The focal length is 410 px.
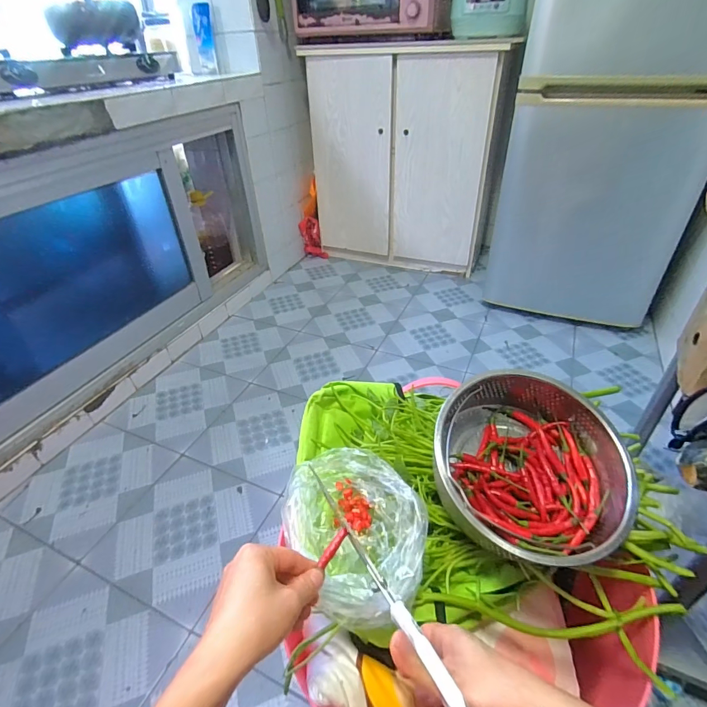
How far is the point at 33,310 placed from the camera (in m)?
0.942

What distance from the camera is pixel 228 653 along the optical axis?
266 mm

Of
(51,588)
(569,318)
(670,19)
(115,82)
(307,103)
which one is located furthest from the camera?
(307,103)

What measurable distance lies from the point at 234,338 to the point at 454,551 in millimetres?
1104

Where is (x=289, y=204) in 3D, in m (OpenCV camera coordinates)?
(-0.264, -0.615, 1.688)

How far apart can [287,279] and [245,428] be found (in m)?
0.797

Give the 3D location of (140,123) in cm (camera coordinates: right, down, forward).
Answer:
(-54.5, -58.8, 104.5)

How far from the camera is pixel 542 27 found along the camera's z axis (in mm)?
1042

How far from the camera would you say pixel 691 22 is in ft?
3.118

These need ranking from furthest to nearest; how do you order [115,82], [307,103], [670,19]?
1. [307,103]
2. [115,82]
3. [670,19]

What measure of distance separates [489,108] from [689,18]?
0.505 meters

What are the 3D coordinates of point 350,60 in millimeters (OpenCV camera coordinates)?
(-10, -1001, 1393)

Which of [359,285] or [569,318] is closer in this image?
[569,318]

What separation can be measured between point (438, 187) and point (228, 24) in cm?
87.5

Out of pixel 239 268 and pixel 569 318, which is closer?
pixel 569 318

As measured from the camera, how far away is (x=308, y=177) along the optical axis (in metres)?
1.699

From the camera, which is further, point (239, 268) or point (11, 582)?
point (239, 268)

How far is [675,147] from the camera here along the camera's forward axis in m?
1.079

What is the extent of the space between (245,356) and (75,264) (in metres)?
0.509

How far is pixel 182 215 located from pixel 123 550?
2.997ft

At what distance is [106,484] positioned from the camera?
949mm

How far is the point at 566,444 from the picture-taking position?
494mm

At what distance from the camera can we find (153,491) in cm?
93.5
